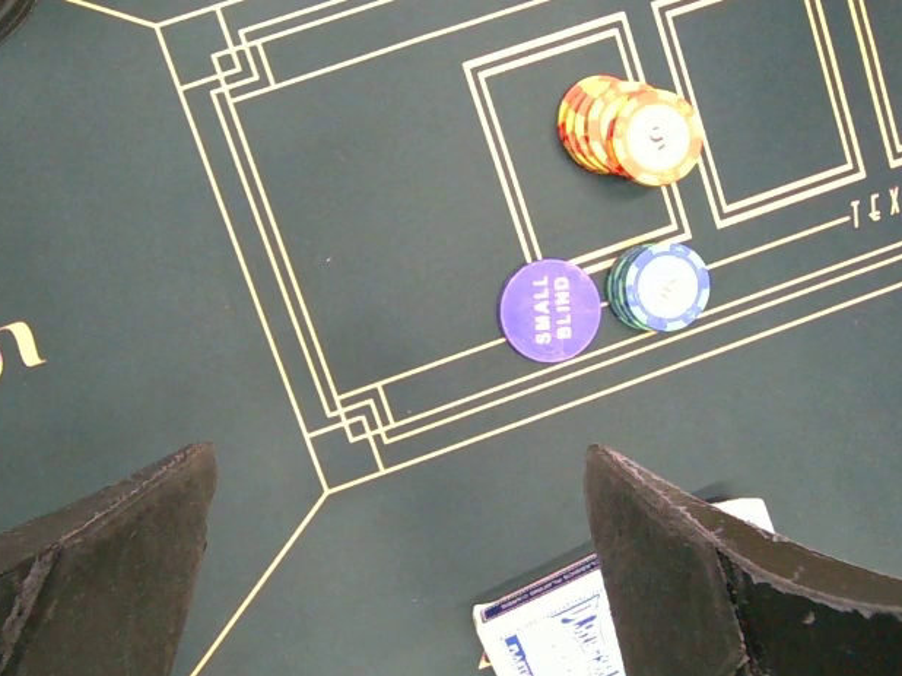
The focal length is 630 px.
I'm curious how wide the purple small-blind disc at column 549, row 295 is. Answer in a sentence.

The breadth of the purple small-blind disc at column 549, row 295 is about 4.7 cm.

